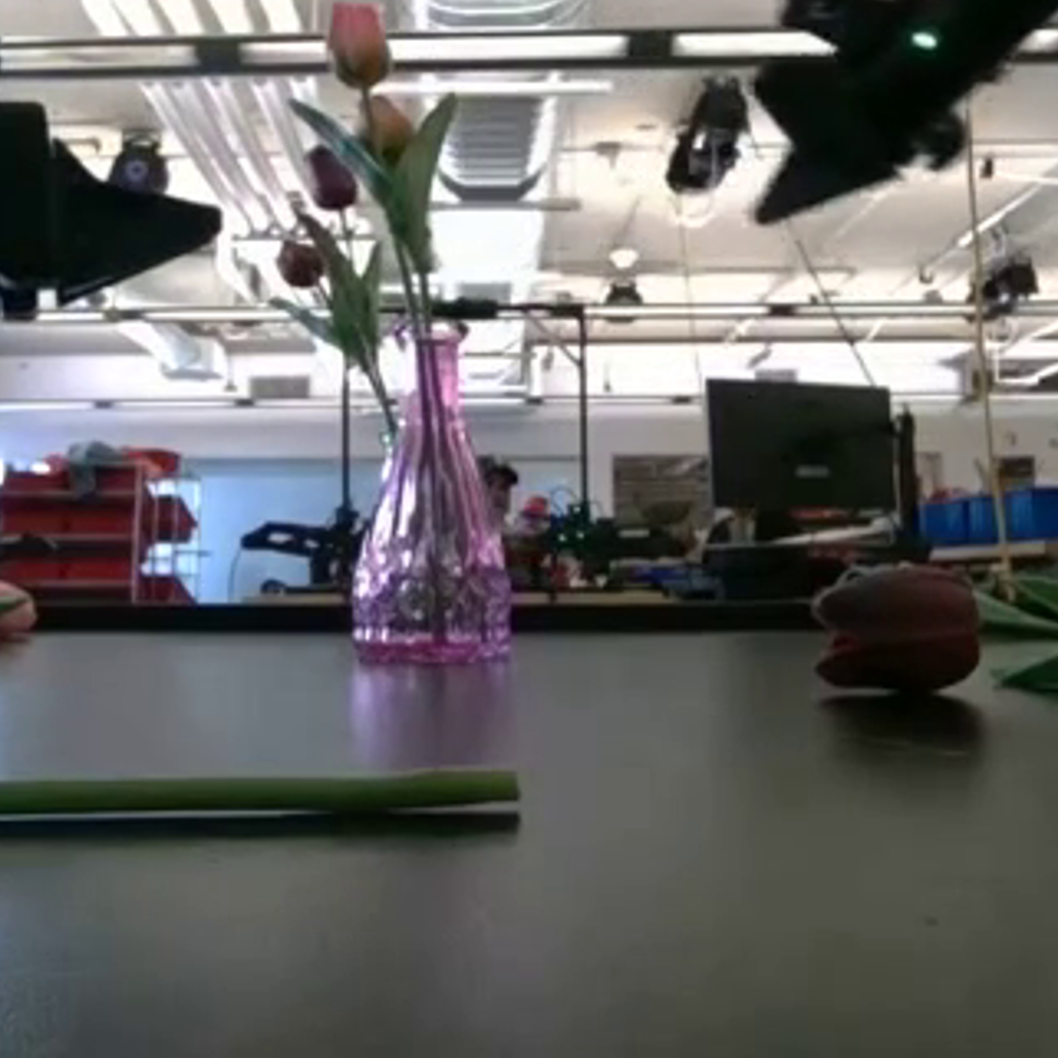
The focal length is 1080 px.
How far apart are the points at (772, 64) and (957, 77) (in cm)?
9.8
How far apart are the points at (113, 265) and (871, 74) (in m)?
0.40
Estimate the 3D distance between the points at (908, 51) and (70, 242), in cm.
41.8
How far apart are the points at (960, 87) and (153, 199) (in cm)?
40.4
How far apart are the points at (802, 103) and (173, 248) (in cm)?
30.7
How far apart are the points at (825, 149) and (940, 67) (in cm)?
8.2
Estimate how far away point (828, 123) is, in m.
0.51
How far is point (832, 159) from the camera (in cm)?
52.7
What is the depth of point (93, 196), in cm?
43.6
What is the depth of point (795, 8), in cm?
56.4
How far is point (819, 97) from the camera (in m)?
0.52
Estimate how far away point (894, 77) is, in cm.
55.0
